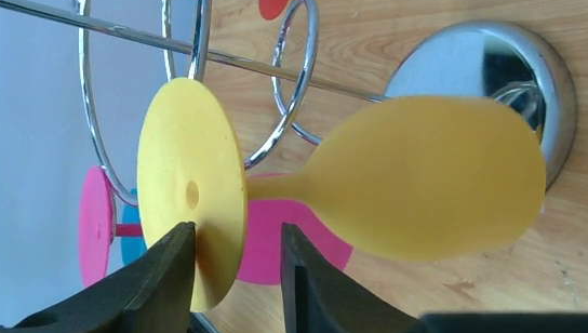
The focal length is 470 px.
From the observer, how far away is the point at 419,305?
363 mm

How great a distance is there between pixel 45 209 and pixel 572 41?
0.771 meters

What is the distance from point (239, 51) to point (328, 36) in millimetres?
196

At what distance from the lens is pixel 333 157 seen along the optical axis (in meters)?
0.164

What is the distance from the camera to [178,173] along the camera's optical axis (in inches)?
5.94

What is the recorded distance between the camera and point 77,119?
766mm

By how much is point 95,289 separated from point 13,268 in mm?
809

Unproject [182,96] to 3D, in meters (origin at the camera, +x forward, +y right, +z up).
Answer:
(0.148, -0.036, 0.022)

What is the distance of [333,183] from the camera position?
0.526 feet

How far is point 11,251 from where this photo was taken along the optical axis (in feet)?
2.441

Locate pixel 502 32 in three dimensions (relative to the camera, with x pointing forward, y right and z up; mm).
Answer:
(311, 133, 86)

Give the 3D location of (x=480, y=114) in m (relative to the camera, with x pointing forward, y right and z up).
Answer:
(0.191, 0.074, 0.021)

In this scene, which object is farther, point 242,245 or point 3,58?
point 3,58

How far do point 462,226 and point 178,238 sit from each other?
0.357ft

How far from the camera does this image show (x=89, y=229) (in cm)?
27.0

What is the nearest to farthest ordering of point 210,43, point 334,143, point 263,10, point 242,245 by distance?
point 242,245, point 334,143, point 263,10, point 210,43

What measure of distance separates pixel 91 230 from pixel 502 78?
272 mm

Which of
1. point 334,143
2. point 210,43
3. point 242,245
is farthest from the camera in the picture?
point 210,43

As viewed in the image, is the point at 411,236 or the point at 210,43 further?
the point at 210,43

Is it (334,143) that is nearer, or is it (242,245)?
(242,245)

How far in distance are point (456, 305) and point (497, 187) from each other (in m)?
0.187

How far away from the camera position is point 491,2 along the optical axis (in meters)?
0.338

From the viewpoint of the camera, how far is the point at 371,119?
17.7cm
